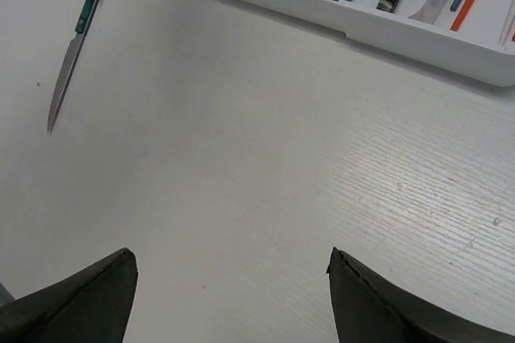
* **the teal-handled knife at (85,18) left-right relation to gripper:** left
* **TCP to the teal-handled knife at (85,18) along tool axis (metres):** 0.38
